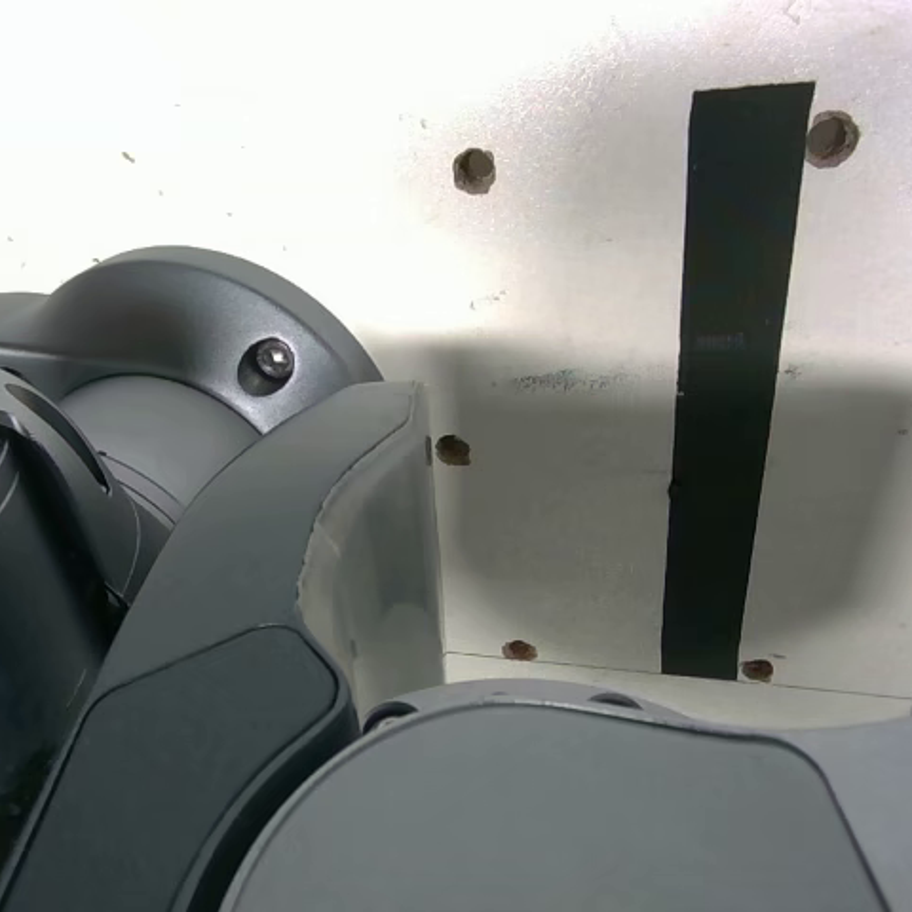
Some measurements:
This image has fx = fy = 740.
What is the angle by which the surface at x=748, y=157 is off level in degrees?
0 degrees
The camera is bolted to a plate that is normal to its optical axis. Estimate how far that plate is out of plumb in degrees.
55 degrees
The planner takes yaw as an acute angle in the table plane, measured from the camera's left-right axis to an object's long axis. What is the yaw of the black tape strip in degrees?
84 degrees
